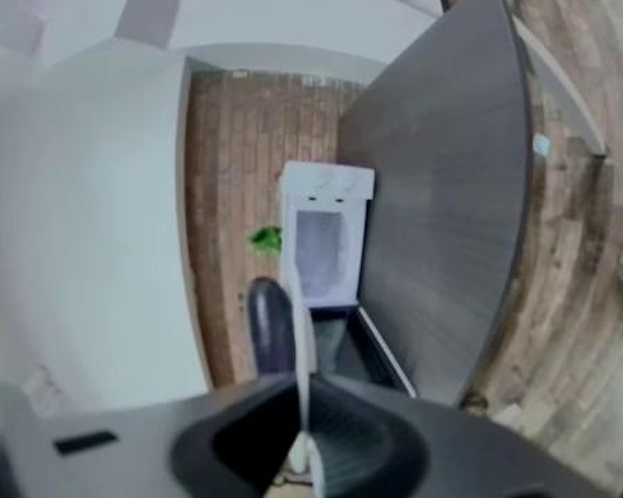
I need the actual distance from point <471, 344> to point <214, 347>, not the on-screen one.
115.9 cm
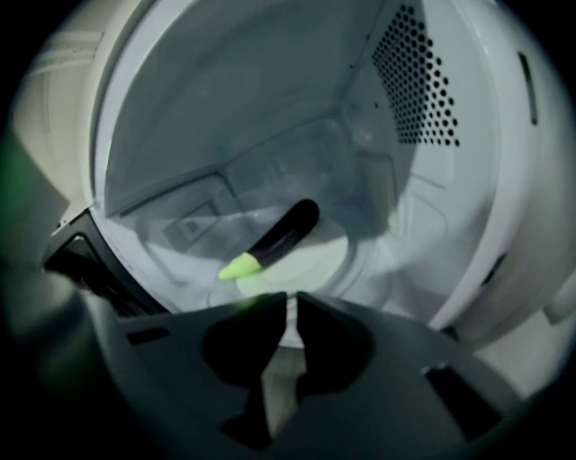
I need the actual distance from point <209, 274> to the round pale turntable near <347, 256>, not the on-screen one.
22.2 cm
